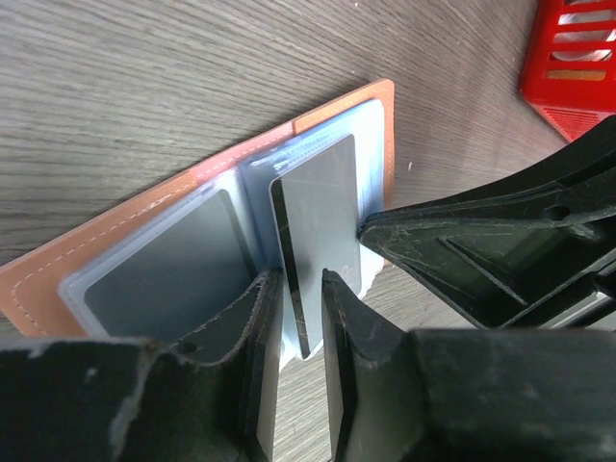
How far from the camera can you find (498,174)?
35.1cm

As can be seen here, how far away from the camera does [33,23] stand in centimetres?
8.1

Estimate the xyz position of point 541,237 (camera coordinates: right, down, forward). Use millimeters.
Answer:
(98, 2, 157)

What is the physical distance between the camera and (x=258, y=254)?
0.464 feet

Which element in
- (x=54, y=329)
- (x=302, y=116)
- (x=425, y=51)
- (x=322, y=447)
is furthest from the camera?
(x=322, y=447)

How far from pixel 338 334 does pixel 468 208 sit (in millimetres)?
106

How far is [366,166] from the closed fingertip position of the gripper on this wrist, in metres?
0.061

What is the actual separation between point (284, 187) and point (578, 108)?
0.293 metres

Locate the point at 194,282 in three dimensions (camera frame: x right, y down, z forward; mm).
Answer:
(-37, 16, 122)

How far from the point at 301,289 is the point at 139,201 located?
7.4cm

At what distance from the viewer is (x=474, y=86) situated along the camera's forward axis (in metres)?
0.263

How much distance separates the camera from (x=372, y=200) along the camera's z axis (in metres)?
0.185

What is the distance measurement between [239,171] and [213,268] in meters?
0.033

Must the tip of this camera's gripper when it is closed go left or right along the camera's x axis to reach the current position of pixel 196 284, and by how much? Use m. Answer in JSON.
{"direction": "left", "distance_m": 0.033}

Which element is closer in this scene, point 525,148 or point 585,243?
point 585,243

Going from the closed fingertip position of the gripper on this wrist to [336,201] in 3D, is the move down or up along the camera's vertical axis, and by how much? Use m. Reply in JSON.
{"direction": "up", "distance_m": 0.031}

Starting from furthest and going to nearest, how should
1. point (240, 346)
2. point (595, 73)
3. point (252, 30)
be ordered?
1. point (595, 73)
2. point (252, 30)
3. point (240, 346)

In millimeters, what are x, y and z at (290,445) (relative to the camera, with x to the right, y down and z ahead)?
(-10, 113, 200)

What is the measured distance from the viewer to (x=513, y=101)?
33.3 centimetres

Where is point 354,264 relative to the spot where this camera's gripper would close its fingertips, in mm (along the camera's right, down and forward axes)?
(26, -3, 36)

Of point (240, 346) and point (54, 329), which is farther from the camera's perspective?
point (54, 329)

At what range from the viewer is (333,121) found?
150 millimetres

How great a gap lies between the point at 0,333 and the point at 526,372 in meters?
0.111

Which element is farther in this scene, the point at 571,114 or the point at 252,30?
the point at 571,114

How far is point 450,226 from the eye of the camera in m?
0.162

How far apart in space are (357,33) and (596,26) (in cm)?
24.6

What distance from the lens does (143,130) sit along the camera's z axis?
104 millimetres
